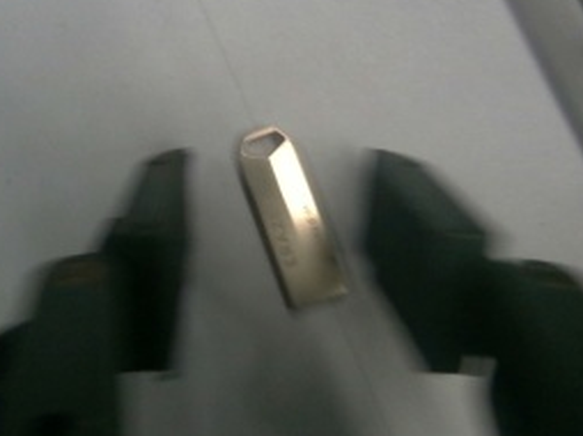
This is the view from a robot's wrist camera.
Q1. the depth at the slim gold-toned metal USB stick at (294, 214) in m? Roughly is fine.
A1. 0.11

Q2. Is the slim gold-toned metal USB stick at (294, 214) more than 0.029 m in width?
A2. nope

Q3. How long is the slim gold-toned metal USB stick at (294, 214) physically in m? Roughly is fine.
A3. 0.04

